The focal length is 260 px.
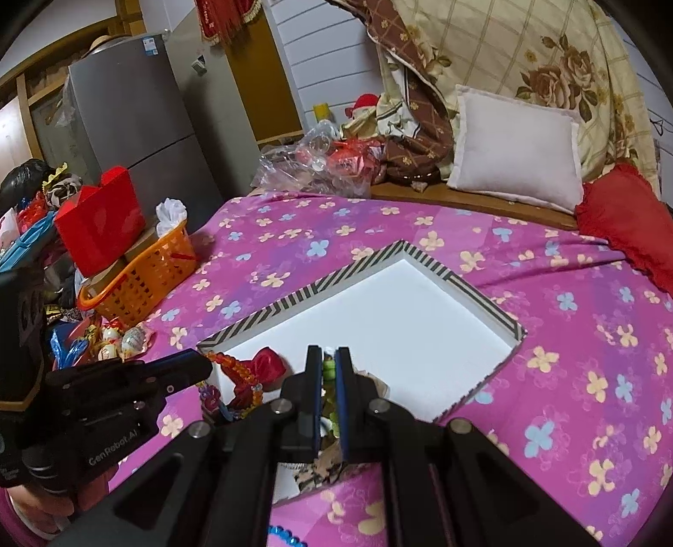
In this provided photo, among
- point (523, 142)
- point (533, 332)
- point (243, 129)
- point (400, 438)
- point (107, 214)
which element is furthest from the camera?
point (243, 129)

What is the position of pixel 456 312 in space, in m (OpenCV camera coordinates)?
(0.148, 0.046, 0.297)

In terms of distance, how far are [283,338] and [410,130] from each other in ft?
2.259

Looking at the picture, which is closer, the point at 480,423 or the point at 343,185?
the point at 480,423

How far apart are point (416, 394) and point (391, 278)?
0.177 meters

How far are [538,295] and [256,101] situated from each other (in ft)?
4.494

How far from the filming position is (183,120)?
1.030 metres

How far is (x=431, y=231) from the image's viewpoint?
44.5 centimetres

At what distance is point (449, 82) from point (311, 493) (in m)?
0.986

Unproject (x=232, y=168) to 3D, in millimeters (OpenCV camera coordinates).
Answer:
(-672, -700, 1539)

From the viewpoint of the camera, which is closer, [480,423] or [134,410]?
[134,410]

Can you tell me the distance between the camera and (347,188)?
710 mm

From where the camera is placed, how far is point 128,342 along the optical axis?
343mm

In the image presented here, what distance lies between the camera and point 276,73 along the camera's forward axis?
3.029 feet

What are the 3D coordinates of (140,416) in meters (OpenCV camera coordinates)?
(-0.094, 0.068, 0.086)

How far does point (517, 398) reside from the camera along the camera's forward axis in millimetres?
195

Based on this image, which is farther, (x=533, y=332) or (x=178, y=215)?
(x=178, y=215)

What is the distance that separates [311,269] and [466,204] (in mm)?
433

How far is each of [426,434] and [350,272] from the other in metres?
0.301

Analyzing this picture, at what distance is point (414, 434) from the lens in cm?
6.3

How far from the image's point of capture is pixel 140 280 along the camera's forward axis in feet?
1.414

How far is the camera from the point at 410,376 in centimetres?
25.0

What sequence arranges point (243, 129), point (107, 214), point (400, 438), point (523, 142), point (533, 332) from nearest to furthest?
point (400, 438) < point (533, 332) < point (107, 214) < point (523, 142) < point (243, 129)
